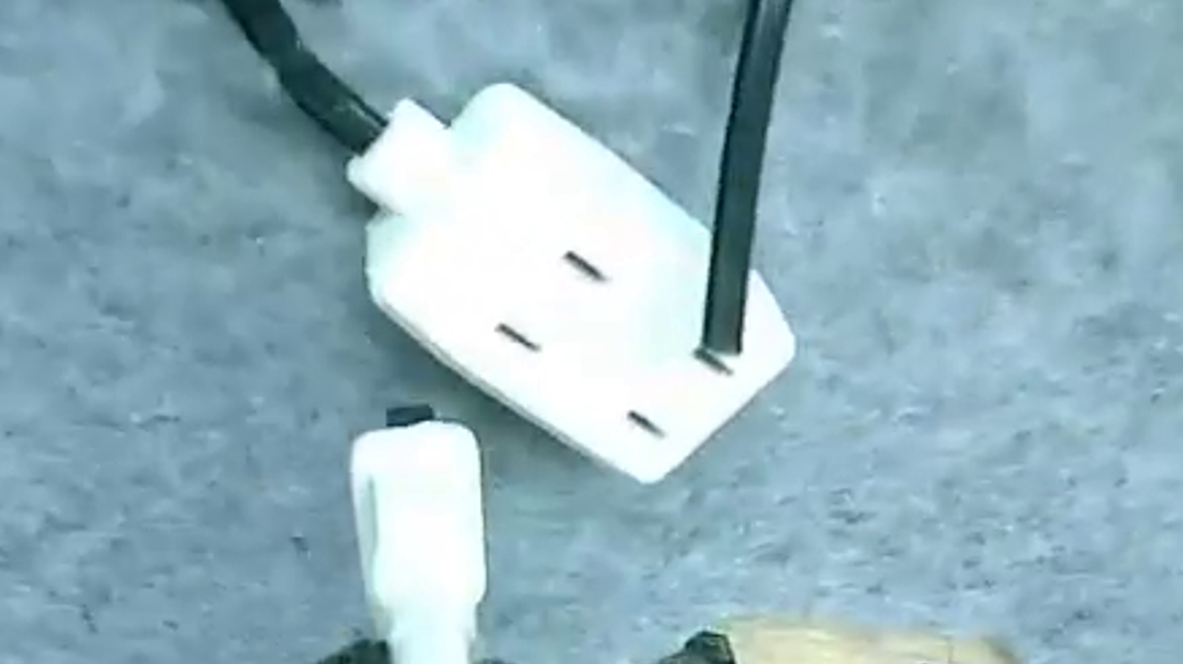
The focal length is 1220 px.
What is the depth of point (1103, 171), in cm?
16.3
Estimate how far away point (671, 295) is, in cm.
14.7
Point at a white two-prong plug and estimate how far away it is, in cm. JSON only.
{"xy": [417, 514], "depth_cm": 13.8}
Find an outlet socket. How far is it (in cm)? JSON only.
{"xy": [560, 314], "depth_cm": 14.6}
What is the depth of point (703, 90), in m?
0.149
